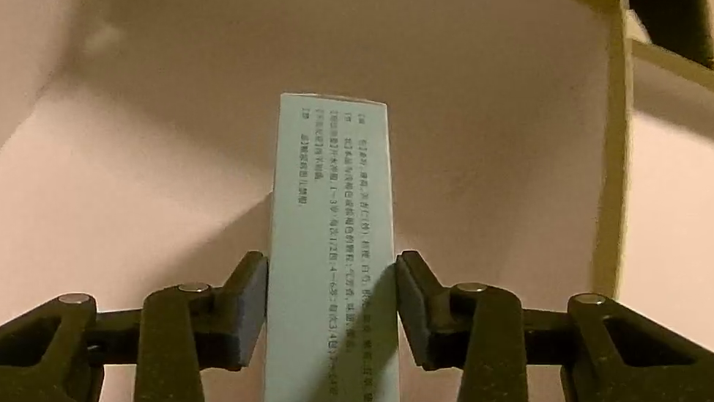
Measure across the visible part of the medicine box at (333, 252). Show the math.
True span ≈ 2.9 cm
Edges: (269, 252), (394, 252)
Apparent span = 394 - 269 = 125 px
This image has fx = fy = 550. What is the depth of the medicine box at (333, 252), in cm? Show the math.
Distance = focal length * true span / apparent span = 550 * 2.9 / 125 = 12.8 cm
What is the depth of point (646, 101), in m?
0.338
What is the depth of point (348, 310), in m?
0.118
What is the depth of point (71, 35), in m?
0.253
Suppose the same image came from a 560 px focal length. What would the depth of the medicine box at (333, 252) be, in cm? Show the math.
Distance = focal length * true span / apparent span = 560 * 2.9 / 125 = 13.0 cm
